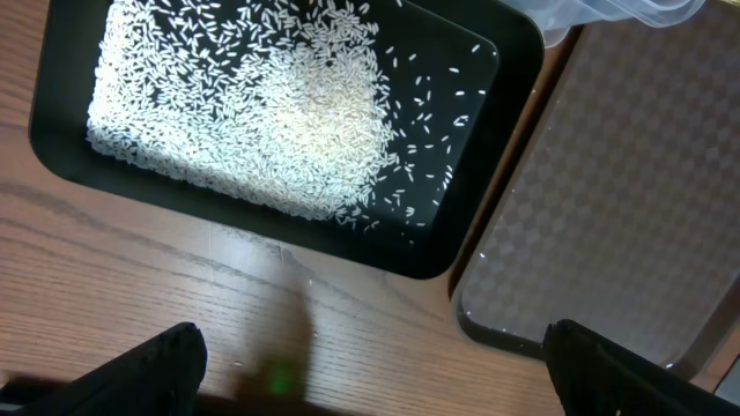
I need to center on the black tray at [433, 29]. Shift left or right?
Right.
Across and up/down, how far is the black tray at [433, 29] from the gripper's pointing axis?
0.042 m to the right and 0.070 m up.
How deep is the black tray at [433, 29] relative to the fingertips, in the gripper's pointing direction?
0.217 m.
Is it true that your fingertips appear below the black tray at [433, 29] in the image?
Yes.
